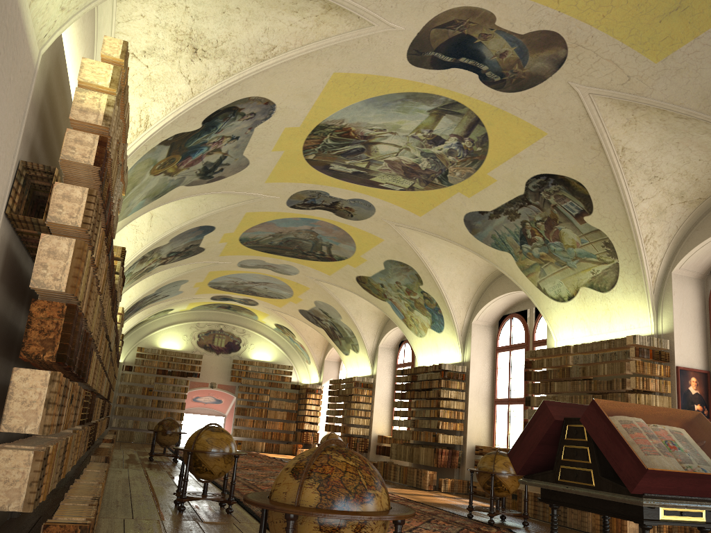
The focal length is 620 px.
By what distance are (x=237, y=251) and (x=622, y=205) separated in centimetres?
1359

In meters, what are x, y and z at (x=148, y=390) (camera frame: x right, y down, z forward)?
(-10.76, 5.80, 31.96)

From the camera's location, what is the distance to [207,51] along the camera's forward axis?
889 centimetres

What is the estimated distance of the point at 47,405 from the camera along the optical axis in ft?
15.8

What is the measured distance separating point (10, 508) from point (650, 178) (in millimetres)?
11301

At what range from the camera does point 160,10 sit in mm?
8160

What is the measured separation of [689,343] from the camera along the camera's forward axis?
40.8ft

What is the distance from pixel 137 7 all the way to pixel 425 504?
11592 millimetres

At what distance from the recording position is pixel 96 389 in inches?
456

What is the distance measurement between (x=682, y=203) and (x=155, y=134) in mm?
9793

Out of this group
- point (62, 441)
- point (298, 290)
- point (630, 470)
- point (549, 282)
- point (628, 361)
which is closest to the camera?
point (630, 470)

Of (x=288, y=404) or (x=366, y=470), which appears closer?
(x=366, y=470)

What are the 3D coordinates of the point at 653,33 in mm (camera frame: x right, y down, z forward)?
(4206, -3459, 8683)

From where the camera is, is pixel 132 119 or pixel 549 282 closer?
pixel 132 119

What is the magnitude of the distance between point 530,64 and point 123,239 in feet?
37.0

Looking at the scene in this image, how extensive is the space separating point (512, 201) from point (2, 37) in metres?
11.6

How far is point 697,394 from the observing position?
40.1 feet

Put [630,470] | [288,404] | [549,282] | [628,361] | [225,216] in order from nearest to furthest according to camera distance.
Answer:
[630,470]
[628,361]
[549,282]
[225,216]
[288,404]

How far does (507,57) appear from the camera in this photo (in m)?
9.80

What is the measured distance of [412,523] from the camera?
10.9 metres

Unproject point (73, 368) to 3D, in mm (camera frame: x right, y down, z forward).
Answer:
(-2681, 849, 5847)

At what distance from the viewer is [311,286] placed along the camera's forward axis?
2560cm

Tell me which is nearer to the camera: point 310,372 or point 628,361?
point 628,361
